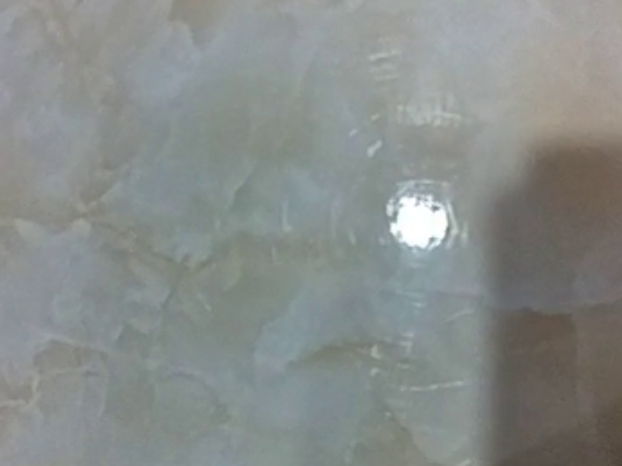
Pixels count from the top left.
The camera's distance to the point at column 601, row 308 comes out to 3.3 inches.
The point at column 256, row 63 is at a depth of 4.0 inches.
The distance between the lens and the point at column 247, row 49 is 4.0 inches.
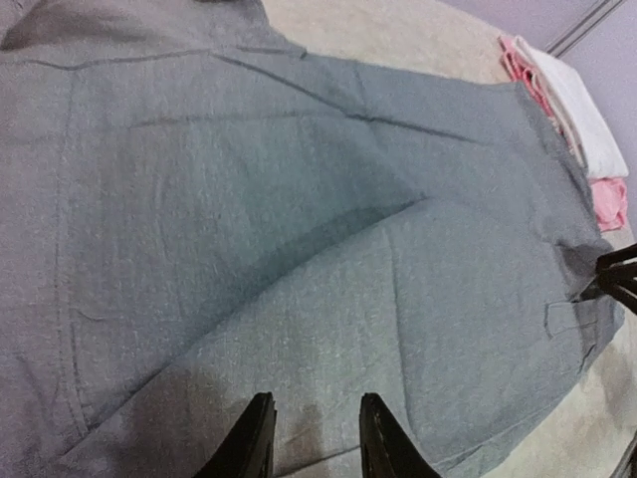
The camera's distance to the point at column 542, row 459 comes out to 7.7 inches.
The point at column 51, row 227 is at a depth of 5.5 inches.
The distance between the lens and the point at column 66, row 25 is 7.0 inches.
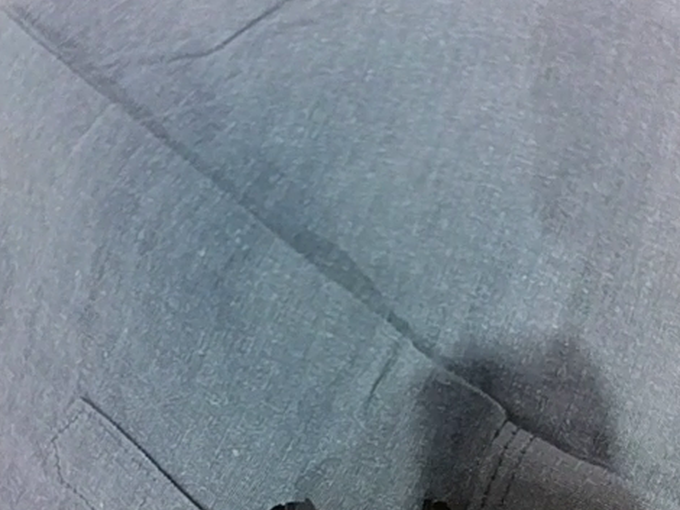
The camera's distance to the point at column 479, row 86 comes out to 4.1 inches.
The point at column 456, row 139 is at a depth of 4.1 inches.
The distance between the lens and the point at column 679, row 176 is 3.5 inches.
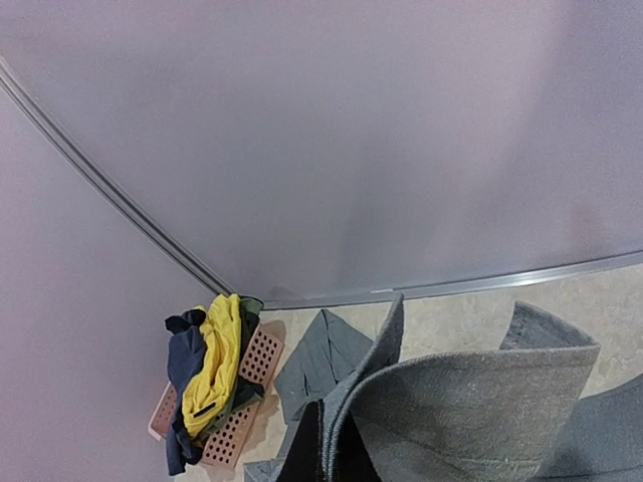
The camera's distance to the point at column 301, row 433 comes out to 2.9 inches.
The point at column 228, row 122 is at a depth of 16.6 inches.
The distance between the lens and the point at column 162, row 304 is 26.9 inches.
